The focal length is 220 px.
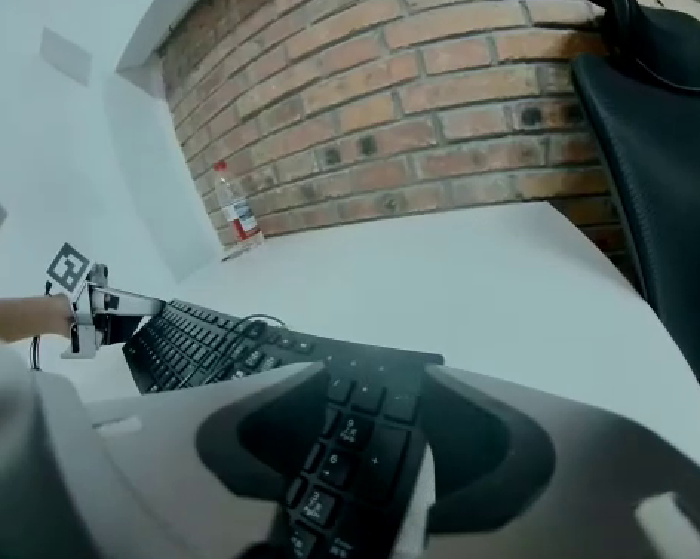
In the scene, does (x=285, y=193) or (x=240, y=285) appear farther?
(x=285, y=193)

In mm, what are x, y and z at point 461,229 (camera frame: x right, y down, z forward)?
(164, -73, 300)

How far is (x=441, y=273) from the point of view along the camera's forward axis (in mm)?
230

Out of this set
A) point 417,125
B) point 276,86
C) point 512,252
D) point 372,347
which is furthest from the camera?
point 276,86

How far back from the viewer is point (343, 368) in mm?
143

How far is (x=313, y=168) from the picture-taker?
435mm

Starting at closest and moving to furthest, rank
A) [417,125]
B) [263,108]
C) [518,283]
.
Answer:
[518,283] < [417,125] < [263,108]

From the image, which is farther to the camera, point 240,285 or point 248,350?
point 240,285

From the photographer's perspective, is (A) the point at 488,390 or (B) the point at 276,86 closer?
(A) the point at 488,390

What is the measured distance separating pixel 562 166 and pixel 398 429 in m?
0.438

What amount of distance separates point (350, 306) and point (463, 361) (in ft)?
0.412

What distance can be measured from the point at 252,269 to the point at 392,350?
37.0 cm

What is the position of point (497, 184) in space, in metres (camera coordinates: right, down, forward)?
(0.249, -0.160, 0.314)

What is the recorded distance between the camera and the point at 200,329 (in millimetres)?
238

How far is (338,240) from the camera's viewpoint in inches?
16.12

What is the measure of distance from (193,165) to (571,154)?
0.918 meters

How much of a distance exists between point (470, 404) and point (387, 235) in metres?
0.327

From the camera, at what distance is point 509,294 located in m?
0.169

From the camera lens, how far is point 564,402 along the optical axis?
0.047 meters

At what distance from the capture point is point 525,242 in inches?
8.63

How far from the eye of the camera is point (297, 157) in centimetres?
43.5

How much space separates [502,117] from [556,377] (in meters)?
0.368

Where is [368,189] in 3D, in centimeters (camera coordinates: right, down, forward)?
(3.4, -17.6, 41.6)
